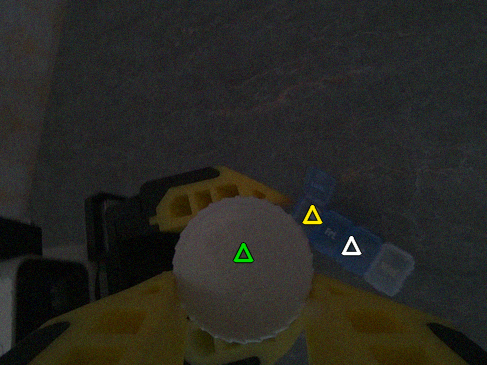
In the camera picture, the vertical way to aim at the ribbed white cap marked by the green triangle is up.
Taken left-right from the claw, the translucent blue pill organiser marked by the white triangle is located 10 centimeters right.
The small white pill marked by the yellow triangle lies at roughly 30 centimeters from the camera.
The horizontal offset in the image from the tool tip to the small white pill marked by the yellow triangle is 7 centimeters right.
